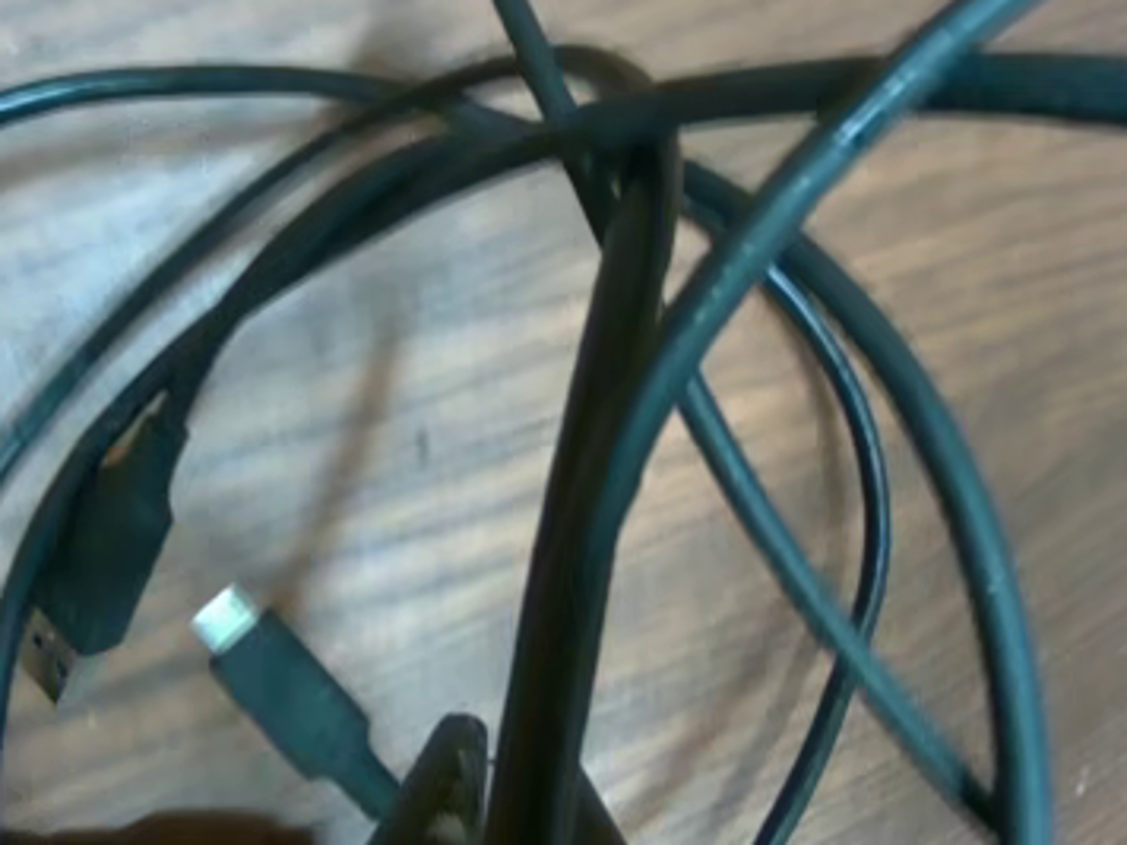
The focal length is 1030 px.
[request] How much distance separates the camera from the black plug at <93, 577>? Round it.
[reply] 16 cm from the camera.
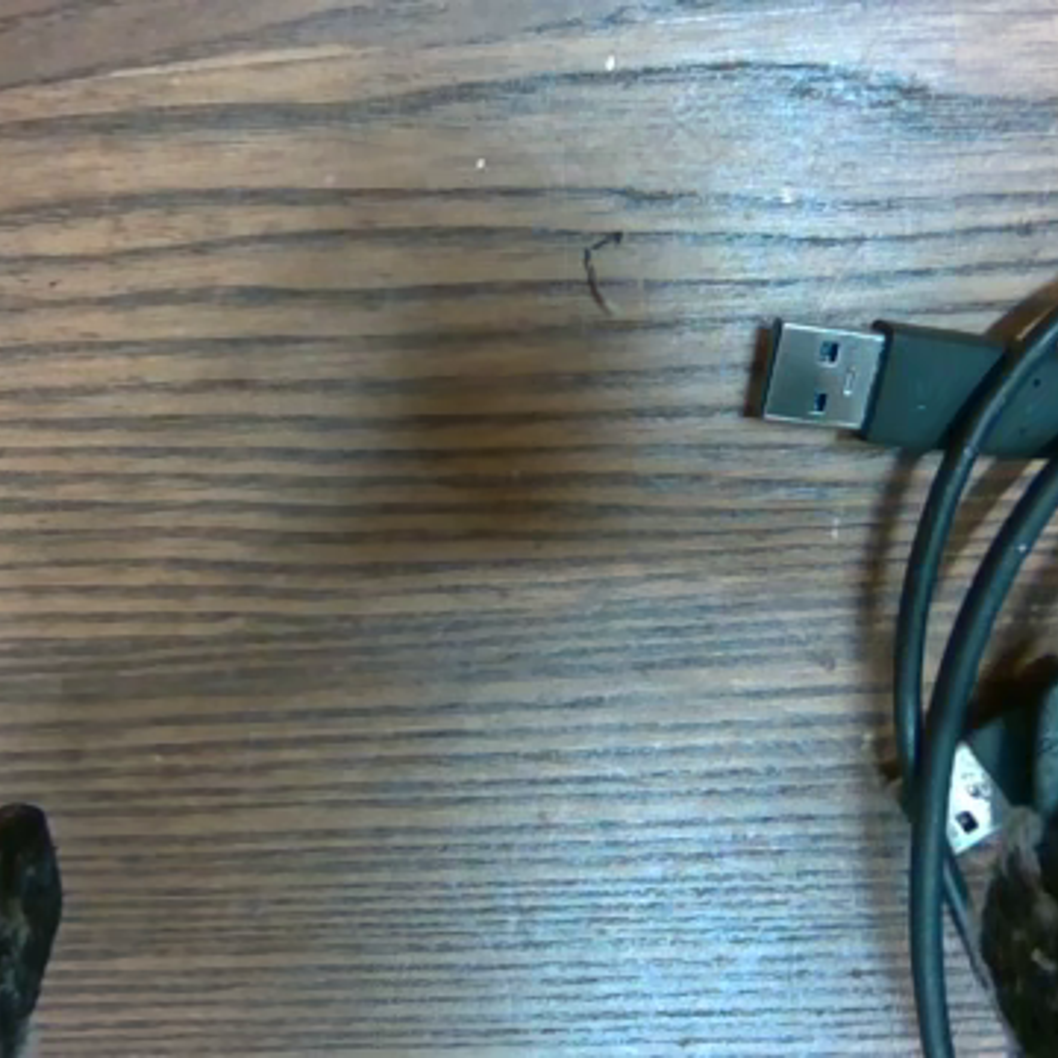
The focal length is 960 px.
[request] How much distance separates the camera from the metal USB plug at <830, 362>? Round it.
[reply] 12 cm from the camera.
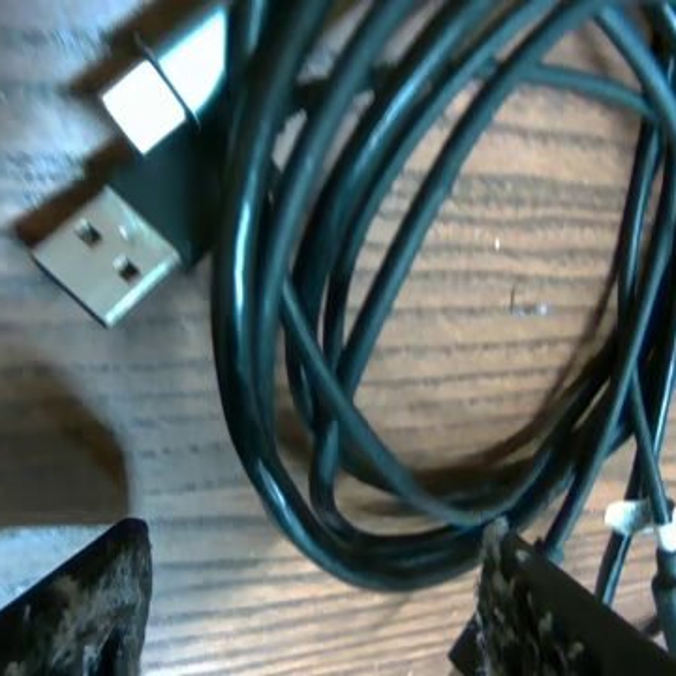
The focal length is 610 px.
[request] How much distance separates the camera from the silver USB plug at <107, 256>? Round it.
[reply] 7 cm from the camera.
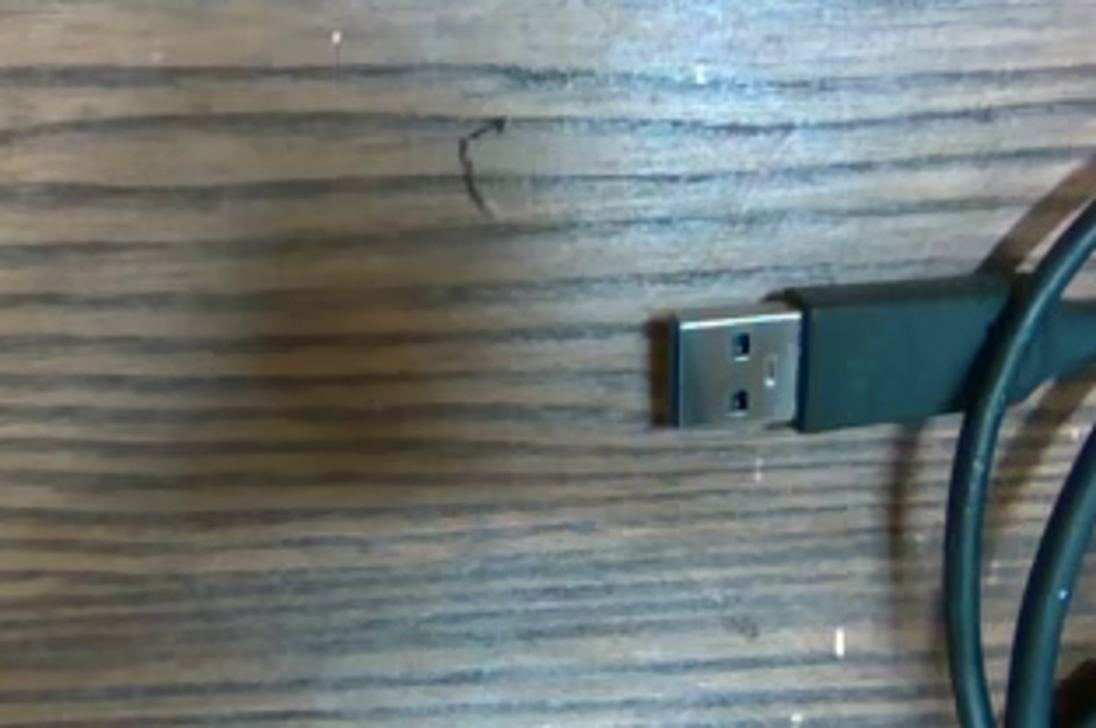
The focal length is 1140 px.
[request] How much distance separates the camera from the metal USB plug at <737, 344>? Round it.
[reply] 12 cm from the camera.
